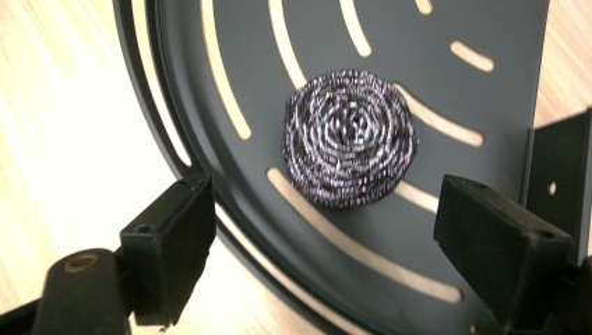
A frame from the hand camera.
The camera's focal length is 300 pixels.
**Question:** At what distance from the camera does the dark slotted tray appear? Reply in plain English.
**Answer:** From where the picture was taken, the dark slotted tray is about 6.5 inches away.

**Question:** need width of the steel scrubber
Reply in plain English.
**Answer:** The breadth of the steel scrubber is about 2.2 inches.

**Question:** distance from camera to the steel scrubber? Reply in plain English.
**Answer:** Measured from the camera, the steel scrubber is 5.0 inches away.

